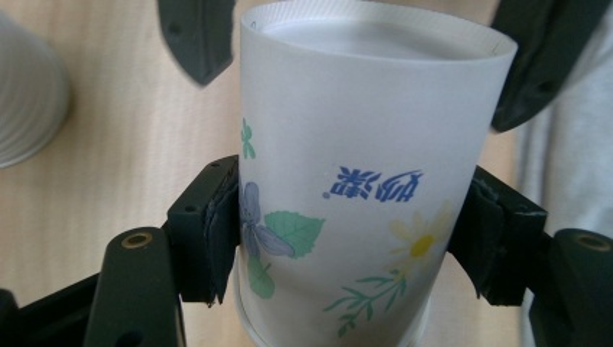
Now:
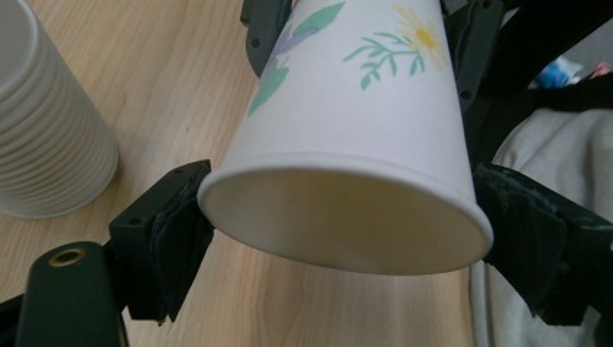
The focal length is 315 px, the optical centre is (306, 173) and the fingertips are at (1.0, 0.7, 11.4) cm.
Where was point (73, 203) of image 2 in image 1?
[25, 147]
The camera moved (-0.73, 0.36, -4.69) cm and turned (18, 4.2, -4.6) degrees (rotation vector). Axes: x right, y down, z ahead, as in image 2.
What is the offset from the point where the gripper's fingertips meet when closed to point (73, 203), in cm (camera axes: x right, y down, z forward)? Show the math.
In image 1: (25, 147)
Lens distortion: small
Without the rotation = (25, 147) rotated by (-18, -4.2, 4.6) degrees = (-24, 223)
Parallax in x = -24 - 73 = -97 px
Pixels from centre = -24 - 306 = -330 px
Depth = (focal length * move right - pixels from centre * move ahead) / parallax = (315 * (-0.73) - (-330) * (-4.69)) / (-97) = (-229.95 - 1547.7) / (-97) = -1777.65 / (-97) = 18.3 cm
Right of the camera: about -13.7 cm
Down from the camera: about 1.7 cm
From the fingertips = (right, down, depth) - fingertips = (-13.7, 1.7, 18.3) - (1.0, 0.7, 11.4) = (-14.7, 1.0, 6.9) cm
Would closing now pinch that exact spot? no
